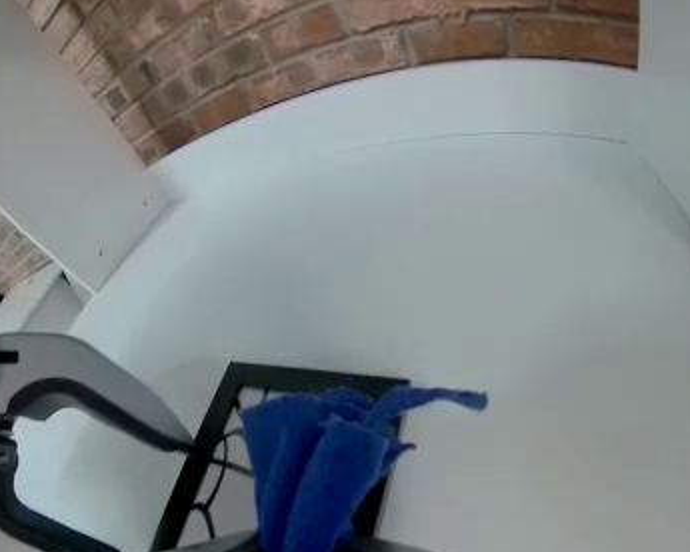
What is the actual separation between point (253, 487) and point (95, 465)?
165 millimetres

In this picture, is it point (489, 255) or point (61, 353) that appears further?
point (489, 255)

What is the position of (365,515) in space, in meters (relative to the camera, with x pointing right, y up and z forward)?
(0.011, -0.096, 0.099)

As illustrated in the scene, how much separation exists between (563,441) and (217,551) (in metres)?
0.14

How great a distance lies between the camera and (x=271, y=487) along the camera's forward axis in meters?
0.07

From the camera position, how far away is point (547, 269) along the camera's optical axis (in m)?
0.18

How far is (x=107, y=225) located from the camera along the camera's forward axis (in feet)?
1.37

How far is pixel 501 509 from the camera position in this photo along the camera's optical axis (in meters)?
0.09

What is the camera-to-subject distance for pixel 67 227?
1.176 ft

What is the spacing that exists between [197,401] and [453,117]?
1.265 feet

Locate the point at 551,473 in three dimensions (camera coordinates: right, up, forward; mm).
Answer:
(89, -73, 97)

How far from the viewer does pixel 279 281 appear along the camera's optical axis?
245 millimetres

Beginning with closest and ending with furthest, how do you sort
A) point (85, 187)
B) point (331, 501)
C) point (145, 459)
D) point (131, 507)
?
1. point (331, 501)
2. point (131, 507)
3. point (145, 459)
4. point (85, 187)

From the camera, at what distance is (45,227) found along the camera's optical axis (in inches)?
12.91

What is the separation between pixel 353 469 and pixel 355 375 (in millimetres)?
86

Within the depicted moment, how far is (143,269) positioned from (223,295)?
0.21 meters

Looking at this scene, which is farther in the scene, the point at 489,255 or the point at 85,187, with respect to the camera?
the point at 85,187

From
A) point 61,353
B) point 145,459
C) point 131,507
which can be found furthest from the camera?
point 145,459

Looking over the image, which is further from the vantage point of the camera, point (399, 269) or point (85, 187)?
point (85, 187)

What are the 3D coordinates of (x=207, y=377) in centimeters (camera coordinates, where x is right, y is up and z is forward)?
(-9.7, -6.7, 19.0)

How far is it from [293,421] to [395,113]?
374 mm

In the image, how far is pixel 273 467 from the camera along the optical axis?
0.08 meters

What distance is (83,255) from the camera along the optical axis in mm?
378
